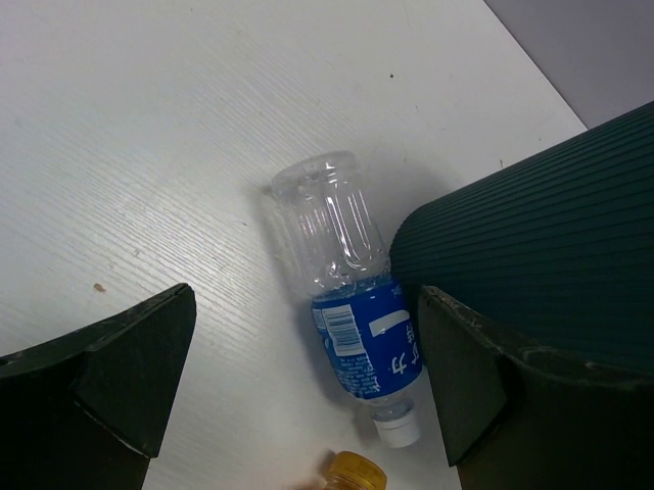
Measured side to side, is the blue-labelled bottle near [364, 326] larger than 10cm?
No
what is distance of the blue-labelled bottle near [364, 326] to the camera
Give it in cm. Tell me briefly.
The blue-labelled bottle near [364, 326] sits 25.5cm from the camera.
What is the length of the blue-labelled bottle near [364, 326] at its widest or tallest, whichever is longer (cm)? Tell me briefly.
The longest visible dimension of the blue-labelled bottle near [364, 326] is 21.2cm.
